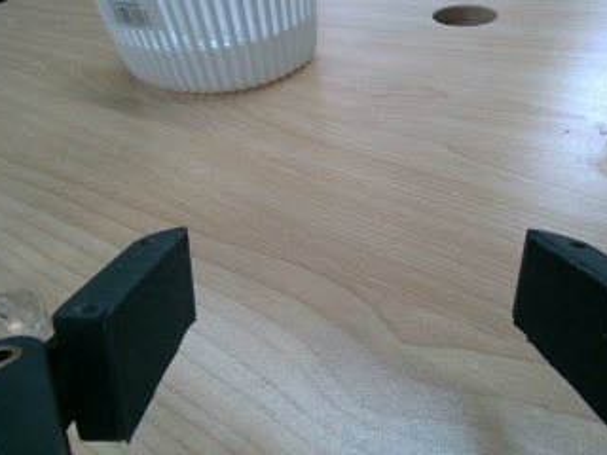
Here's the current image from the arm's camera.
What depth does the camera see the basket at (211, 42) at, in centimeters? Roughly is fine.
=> 24 centimeters.
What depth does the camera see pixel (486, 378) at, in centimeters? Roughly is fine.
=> 12 centimeters.
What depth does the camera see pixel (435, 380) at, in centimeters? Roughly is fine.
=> 12 centimeters.
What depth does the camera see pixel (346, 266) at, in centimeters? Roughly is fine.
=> 16 centimeters.
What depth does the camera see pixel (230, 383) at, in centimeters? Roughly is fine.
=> 13 centimeters.
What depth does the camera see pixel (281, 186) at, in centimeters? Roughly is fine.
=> 20 centimeters.
